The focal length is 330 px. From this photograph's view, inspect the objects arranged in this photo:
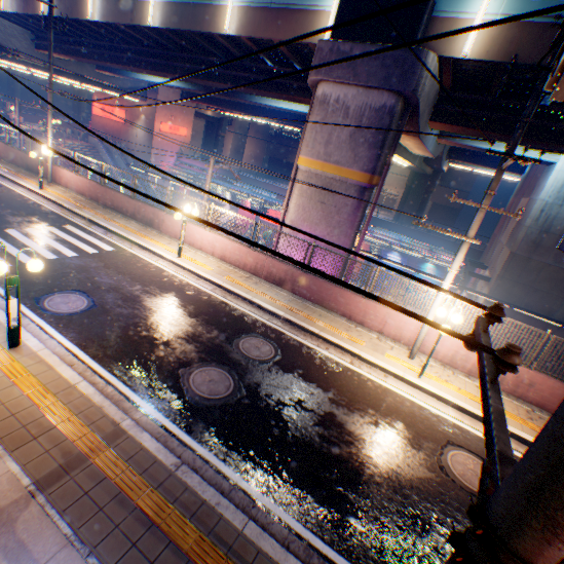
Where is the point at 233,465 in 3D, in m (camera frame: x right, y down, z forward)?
(-0.89, 3.33, 6.03)

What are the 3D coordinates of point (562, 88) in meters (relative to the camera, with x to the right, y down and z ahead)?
(1.76, -1.22, 2.14)

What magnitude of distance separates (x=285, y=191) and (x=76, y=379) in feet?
110

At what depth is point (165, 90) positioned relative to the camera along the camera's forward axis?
37939 millimetres

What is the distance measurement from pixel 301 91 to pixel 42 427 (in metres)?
17.7

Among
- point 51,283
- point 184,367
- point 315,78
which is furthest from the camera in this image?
point 315,78

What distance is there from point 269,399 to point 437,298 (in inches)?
235

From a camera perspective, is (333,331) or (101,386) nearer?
(101,386)

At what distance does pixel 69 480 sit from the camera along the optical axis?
481 centimetres

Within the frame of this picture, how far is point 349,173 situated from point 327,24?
5881 mm

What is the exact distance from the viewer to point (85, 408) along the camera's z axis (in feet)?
19.6

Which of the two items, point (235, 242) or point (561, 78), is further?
point (235, 242)

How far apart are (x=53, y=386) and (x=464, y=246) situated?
10605 millimetres

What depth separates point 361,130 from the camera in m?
12.3

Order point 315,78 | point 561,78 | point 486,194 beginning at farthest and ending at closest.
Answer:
point 315,78
point 486,194
point 561,78

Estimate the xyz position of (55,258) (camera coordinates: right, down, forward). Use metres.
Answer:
(-8.05, -0.85, 11.22)

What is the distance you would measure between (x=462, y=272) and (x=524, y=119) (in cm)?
1395

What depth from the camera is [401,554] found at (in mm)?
5513

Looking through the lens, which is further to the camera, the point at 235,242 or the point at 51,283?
the point at 235,242

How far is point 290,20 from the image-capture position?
13.2 metres

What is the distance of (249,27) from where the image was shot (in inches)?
552

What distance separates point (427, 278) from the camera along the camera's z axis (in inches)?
1282

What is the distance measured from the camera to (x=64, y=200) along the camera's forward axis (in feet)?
54.5
